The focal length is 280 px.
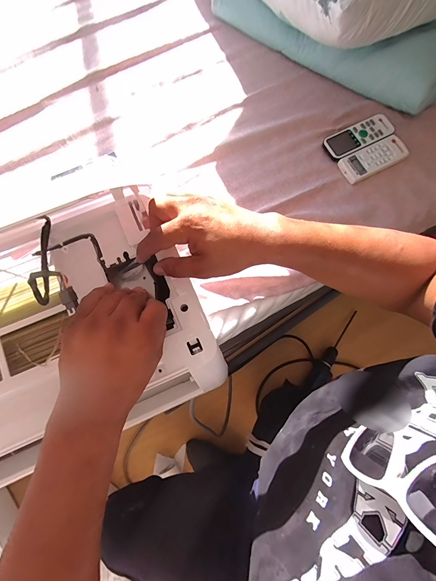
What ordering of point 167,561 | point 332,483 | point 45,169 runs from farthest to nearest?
1. point 45,169
2. point 167,561
3. point 332,483

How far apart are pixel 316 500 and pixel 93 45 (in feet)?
3.13

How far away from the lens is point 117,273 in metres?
0.35

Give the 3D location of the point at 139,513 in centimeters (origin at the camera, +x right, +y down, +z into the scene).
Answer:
(-15.3, 43.6, 54.1)

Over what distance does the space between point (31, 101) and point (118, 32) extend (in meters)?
0.27

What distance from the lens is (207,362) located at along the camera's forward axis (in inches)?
13.40

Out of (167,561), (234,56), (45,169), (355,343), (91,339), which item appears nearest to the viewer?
(91,339)

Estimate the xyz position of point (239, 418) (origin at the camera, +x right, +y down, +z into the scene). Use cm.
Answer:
(7.7, 45.7, 98.8)

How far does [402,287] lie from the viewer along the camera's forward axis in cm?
33.3

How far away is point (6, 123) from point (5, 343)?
1.762 ft

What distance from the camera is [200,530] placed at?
1.815 ft

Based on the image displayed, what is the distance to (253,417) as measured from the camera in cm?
99.3

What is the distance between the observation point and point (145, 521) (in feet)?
1.75

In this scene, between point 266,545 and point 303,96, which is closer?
point 266,545

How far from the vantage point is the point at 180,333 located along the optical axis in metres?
0.33

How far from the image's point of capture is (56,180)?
1.834 ft

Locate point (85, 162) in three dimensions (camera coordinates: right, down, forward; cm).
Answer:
(-27.1, -26.3, 56.8)

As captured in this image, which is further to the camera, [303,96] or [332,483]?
[303,96]

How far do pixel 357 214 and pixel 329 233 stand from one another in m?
0.28

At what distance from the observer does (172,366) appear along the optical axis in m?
0.32

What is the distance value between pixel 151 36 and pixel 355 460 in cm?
90.2

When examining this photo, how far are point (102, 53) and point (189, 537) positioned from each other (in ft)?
3.45

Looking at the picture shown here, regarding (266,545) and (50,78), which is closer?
(266,545)
